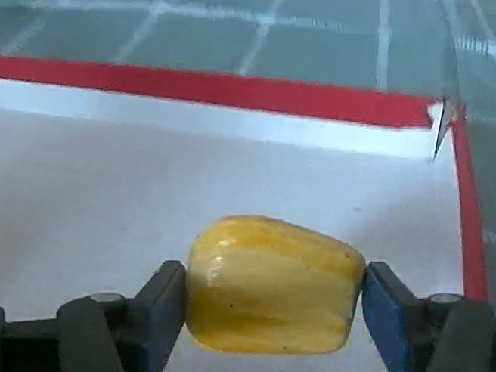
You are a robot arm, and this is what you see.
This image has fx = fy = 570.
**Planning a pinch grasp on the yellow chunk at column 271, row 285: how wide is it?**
39 millimetres

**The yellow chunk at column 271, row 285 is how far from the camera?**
122 millimetres

